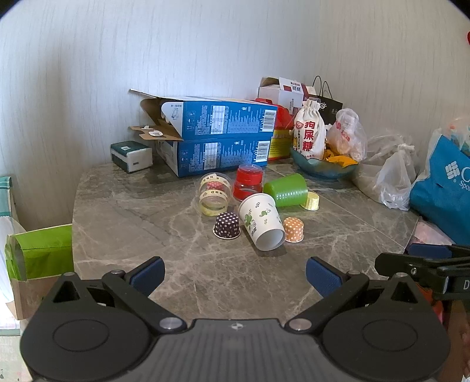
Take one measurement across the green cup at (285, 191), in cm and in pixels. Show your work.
Actual span ≈ 6.4 cm
Edge pixels: (281, 177), (290, 205)
Span in the image = √((290 - 281)² + (205 - 177)²) = 29 px
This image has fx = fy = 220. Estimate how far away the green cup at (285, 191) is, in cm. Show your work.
Distance from the camera = focal length · actual span / span in the image = 220 · 6.4 / 29 = 48.6 cm
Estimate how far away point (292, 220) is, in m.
0.395
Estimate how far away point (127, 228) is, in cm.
37.0
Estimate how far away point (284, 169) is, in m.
0.704
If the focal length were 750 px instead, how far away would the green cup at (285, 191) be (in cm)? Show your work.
Distance from the camera = focal length · actual span / span in the image = 750 · 6.4 / 29 = 165.5 cm
